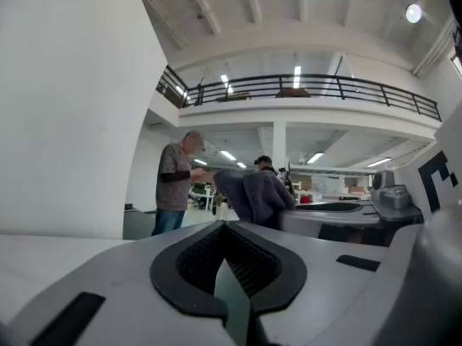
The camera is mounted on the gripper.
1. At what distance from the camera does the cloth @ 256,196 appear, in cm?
11.2
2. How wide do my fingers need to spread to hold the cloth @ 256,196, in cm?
5.3
